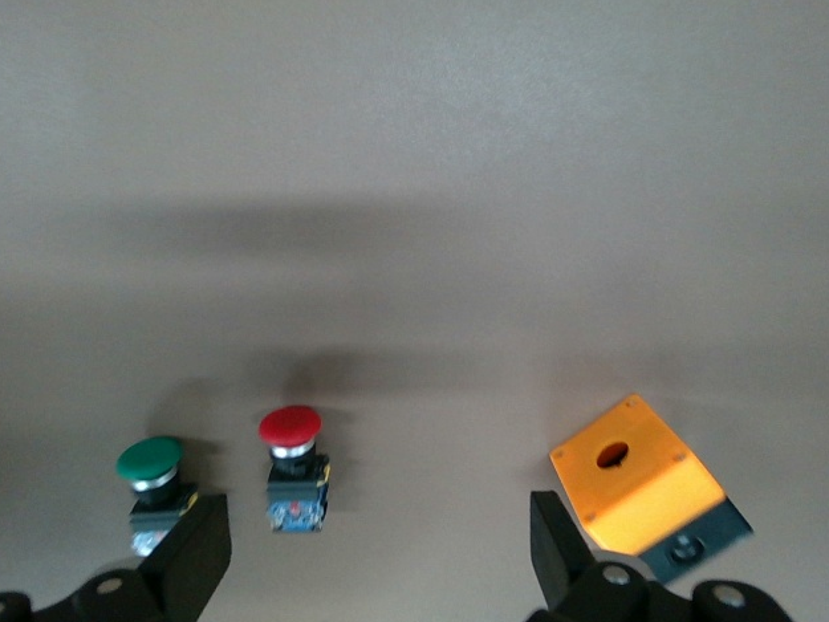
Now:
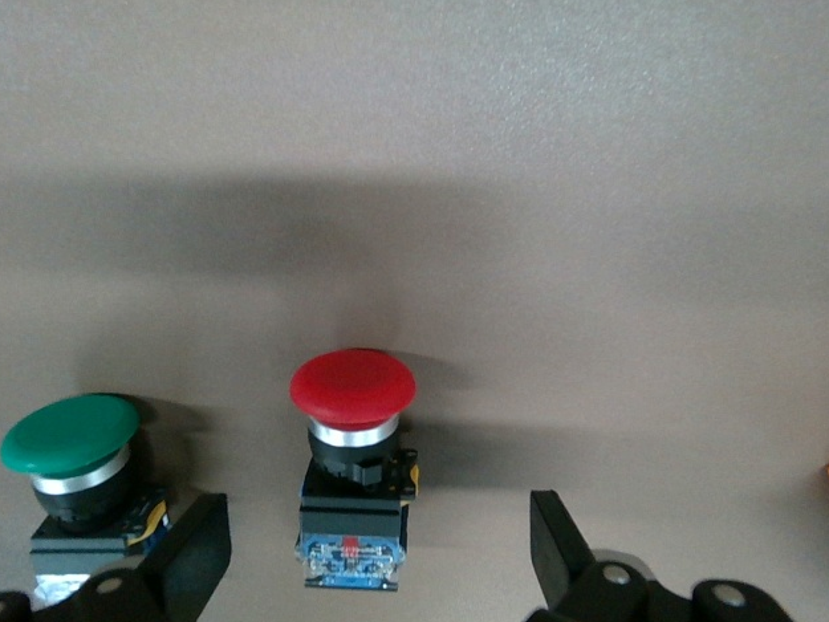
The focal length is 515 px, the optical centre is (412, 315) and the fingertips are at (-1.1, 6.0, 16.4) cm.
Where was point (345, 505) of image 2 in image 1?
[288, 487]
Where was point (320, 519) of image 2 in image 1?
[276, 495]
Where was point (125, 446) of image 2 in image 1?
[175, 465]
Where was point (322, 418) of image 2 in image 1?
[275, 443]
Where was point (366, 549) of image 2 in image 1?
[303, 509]
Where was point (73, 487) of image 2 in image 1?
[150, 486]
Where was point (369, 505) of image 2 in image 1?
[300, 485]
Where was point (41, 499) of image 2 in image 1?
[135, 493]
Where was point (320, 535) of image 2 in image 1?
[278, 502]
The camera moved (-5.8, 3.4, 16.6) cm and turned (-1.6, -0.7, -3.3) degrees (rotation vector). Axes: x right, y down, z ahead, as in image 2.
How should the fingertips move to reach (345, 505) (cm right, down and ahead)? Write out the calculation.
Same point in image 1: (288, 487)
Lens distortion: small
Without the rotation = (288, 487) rotated by (1.6, 0.7, 3.3) degrees = (287, 464)
Shift in x = 287 - 345 = -58 px
Pixels from centre = 287 - 412 = -125 px
Depth = (focal length · move right - pixels from centre · move ahead) / shift = (515 · (-5.8) - (-125) · 16.6) / (-58) = (-2987 - (-2075)) / (-58) = -912 / (-58) = 15.7 cm
Right of the camera = (x - centre x) · depth / focal length = (345 - 412) · 15.7 / 515 = -2.0 cm
Down from the camera = (y - centre y) · depth / focal length = (505 - 315) · 15.7 / 515 = 5.8 cm
From the fingertips = (right, down, depth) - fingertips = (-2.0, 5.8, 15.7) - (-1.1, 6.0, 16.4) = (-0.9, -0.2, -0.7) cm
Between the fingers? yes
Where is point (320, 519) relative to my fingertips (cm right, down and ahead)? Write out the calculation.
Same point in image 1: (276, 495)
Lens distortion: small
Without the rotation = (276, 495) rotated by (1.6, 0.7, 3.3) degrees = (274, 471)
Shift in y = 471 - 519 = -48 px
Pixels from centre = 471 - 315 = 156 px
Depth = (focal length · move down - pixels from centre · move ahead) / shift = (515 · 3.4 - 156 · 16.6) / (-48) = (1751 - 2589.6) / (-48) = -838.6 / (-48) = 17.5 cm
Right of the camera = (x - centre x) · depth / focal length = (320 - 412) · 17.5 / 515 = -3.1 cm
Down from the camera = (y - centre y) · depth / focal length = (519 - 315) · 17.5 / 515 = 6.9 cm
From the fingertips = (right, down, depth) - fingertips = (-3.1, 6.9, 17.5) - (-1.1, 6.0, 16.4) = (-2.0, 0.9, 1.1) cm
Between the fingers? maybe
